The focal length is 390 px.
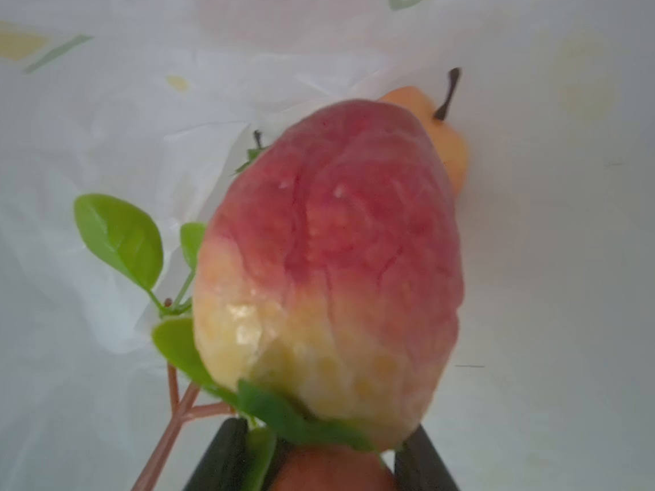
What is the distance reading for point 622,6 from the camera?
17.2cm

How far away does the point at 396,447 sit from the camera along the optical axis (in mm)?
79

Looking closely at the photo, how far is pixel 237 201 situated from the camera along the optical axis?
0.081 m

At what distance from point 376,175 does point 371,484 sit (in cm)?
5.5

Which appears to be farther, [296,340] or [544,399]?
[544,399]

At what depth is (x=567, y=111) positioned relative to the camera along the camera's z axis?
17.6 cm

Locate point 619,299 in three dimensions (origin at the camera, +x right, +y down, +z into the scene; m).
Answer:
(0.114, 0.019, 0.162)

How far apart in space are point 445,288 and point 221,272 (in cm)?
4.5

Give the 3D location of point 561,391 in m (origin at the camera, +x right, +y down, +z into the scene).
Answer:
(0.093, 0.054, 0.166)

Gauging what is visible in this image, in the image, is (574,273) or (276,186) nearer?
(276,186)

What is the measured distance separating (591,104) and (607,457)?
0.133 m

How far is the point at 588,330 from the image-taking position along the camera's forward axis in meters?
0.165

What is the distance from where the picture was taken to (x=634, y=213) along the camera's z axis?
0.535 ft

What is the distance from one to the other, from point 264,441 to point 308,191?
0.158 feet

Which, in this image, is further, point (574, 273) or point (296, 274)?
point (574, 273)

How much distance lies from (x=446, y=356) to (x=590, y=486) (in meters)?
0.125

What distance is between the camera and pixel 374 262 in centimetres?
7.3

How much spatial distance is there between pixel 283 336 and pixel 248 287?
0.011 m

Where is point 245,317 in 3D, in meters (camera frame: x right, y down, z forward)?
(-0.016, 0.013, 0.074)

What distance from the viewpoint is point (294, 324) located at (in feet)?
0.235

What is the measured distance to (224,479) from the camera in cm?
7.1
